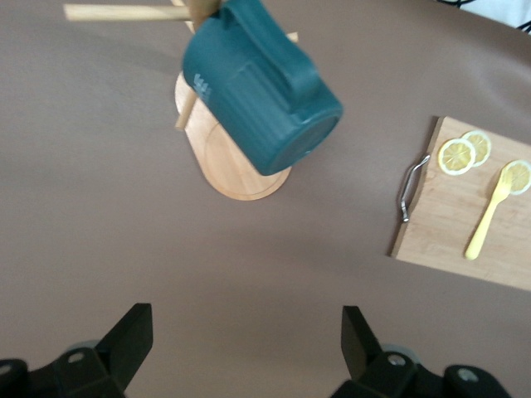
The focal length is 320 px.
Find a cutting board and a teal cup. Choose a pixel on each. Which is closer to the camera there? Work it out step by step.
Cutting board: at (449, 203), depth ≈ 52.1 cm
Teal cup: at (260, 86), depth ≈ 19.5 cm
Depths: 19.5 < 52.1
Answer: teal cup
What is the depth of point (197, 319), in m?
0.511
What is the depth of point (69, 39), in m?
0.418
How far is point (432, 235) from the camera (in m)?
0.527
